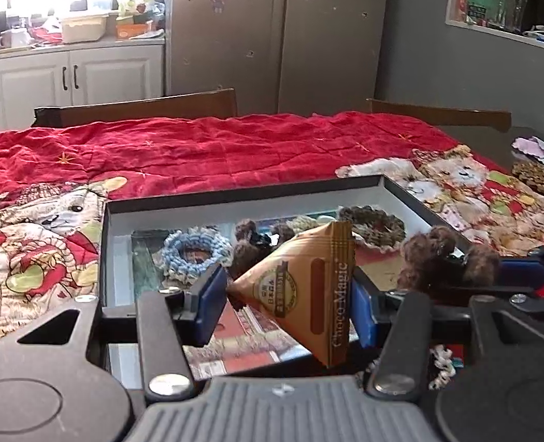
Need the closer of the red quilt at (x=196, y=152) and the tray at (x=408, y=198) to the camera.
The tray.

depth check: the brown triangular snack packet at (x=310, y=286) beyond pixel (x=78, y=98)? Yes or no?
No.

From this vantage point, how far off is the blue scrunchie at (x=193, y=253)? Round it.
About 33cm.

